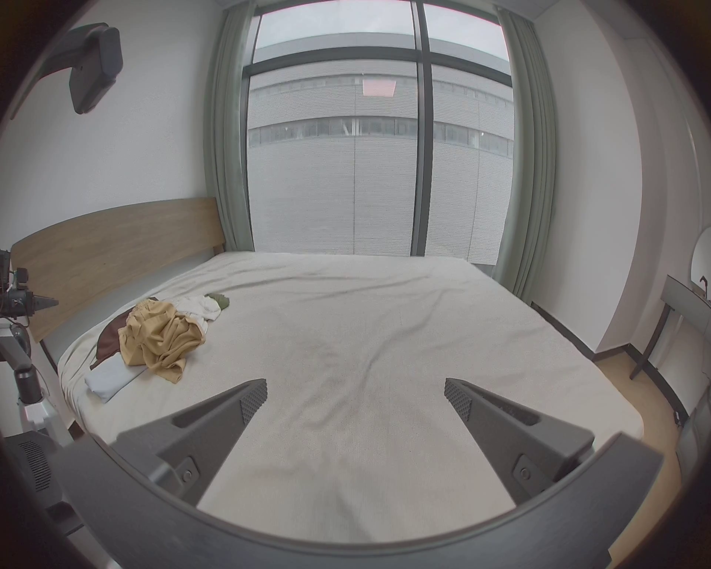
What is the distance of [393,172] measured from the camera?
4.283ft

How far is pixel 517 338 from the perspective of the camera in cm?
48.6

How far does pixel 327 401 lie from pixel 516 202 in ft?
5.47

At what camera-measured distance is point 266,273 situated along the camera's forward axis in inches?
38.27

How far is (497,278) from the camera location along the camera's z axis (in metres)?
1.33

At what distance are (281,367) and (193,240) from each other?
4.203 ft

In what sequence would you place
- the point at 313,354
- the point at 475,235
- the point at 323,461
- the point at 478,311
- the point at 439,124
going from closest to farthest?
the point at 323,461
the point at 313,354
the point at 478,311
the point at 439,124
the point at 475,235

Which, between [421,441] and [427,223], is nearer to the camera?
[421,441]

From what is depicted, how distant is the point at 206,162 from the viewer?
1.13 metres

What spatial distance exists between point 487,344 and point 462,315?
15.8 centimetres

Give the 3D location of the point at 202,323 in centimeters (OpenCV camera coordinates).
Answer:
(-49.8, 12.4, 51.8)

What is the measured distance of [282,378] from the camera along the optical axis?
0.39 meters

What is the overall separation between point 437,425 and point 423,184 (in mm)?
1381

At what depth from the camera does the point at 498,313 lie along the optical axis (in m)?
0.63

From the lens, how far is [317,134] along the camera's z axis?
121.3cm

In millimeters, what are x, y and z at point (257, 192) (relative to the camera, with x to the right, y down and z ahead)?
(-807, -767, 1385)

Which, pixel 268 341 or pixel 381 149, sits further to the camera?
pixel 381 149

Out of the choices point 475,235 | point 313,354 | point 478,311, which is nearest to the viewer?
point 313,354

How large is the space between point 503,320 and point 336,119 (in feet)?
5.36

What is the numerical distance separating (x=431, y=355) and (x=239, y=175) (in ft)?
5.41

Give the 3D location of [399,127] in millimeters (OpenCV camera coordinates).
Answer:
(333, -1177, 1167)

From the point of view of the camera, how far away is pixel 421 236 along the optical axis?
4.464ft

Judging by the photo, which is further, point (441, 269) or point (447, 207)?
point (447, 207)
